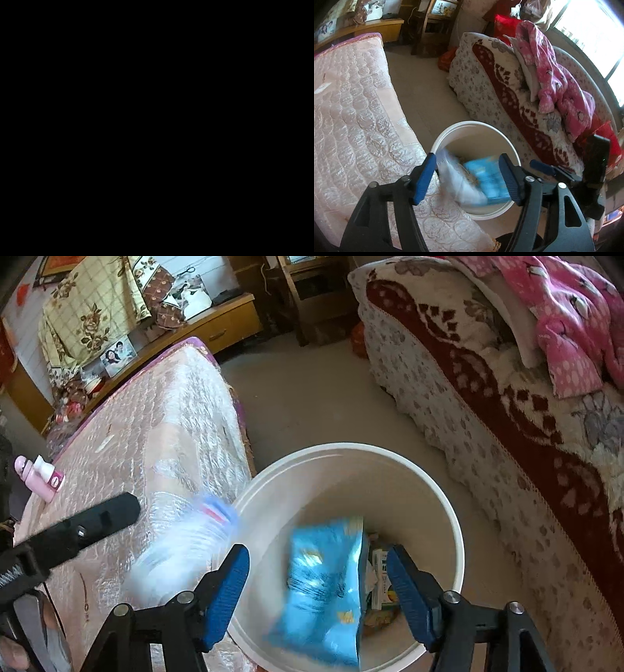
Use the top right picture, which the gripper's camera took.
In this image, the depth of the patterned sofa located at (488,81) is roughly 60.0 centimeters.
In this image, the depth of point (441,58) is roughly 103.7 centimeters.
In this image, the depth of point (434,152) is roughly 24.7 centimeters.
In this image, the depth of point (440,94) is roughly 88.8 centimeters.
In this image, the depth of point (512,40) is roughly 49.9 centimeters.
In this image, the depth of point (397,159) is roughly 13.5 centimeters.
